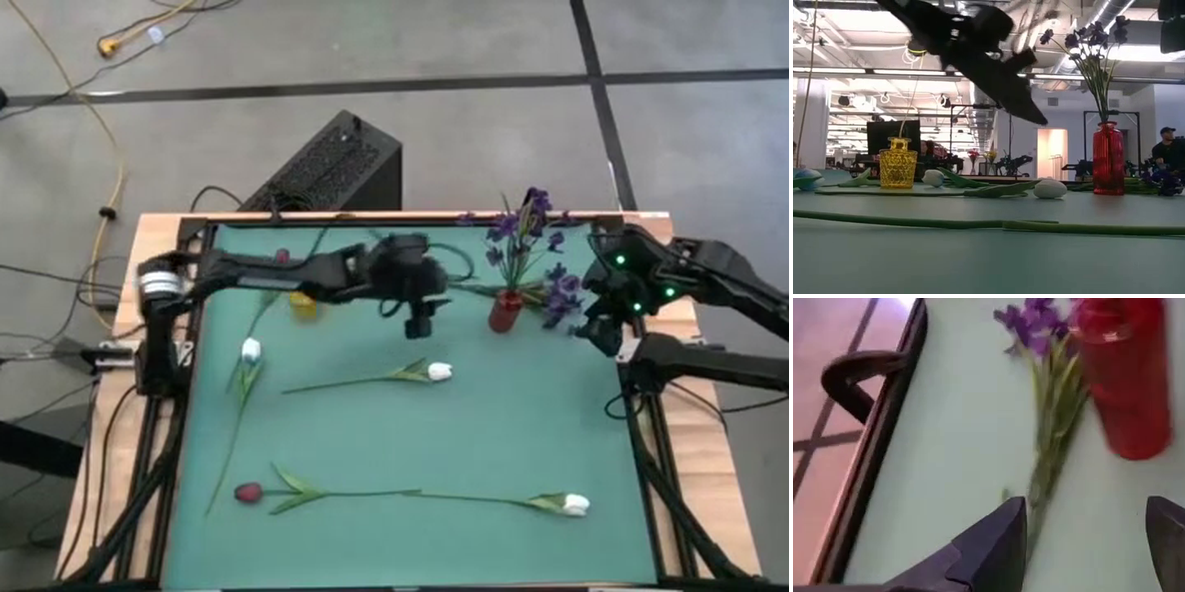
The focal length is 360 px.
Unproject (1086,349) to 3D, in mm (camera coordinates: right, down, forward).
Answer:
(51, -50, 181)

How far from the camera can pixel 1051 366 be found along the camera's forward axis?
0.305 m

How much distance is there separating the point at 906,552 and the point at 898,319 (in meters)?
2.183

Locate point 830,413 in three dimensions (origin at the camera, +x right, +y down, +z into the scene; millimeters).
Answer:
(-799, -160, 2010)

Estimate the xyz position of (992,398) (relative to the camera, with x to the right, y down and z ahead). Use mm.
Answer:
(5, -43, 332)

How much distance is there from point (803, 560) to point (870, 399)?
1376 millimetres

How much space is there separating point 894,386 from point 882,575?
0.191 metres

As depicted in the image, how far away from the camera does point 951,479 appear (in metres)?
0.303

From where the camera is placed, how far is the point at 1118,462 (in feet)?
0.803

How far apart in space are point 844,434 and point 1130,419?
1.831 meters

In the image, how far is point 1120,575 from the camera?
205mm

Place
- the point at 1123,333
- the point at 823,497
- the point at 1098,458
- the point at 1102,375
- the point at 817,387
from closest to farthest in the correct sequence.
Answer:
1. the point at 1123,333
2. the point at 1102,375
3. the point at 1098,458
4. the point at 823,497
5. the point at 817,387

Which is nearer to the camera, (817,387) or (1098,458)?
(1098,458)

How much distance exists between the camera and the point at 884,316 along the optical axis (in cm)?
233.9

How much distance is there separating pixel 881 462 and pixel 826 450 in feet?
5.422

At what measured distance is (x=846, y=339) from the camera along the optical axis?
2.373 meters

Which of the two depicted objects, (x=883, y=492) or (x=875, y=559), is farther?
(x=883, y=492)

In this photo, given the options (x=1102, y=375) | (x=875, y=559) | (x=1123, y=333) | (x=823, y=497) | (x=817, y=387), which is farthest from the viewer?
(x=817, y=387)

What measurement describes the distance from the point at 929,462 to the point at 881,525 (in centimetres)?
6.3

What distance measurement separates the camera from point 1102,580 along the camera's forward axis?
0.684ft

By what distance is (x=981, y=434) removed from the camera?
315mm

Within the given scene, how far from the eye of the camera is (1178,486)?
21.6 cm

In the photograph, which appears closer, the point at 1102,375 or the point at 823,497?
the point at 1102,375
